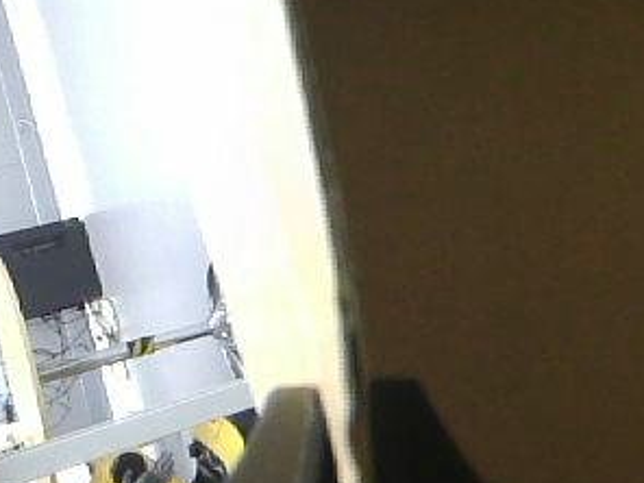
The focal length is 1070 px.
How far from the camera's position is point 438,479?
0.307ft

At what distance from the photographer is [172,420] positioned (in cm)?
247.4

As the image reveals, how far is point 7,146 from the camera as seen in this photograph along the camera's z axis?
4620 millimetres

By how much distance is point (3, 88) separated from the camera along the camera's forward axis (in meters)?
4.610

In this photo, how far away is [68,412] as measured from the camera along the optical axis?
445.8 centimetres

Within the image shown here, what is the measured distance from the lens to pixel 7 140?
4620 millimetres

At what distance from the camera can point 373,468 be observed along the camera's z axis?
100mm

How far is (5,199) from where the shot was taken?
15.140ft
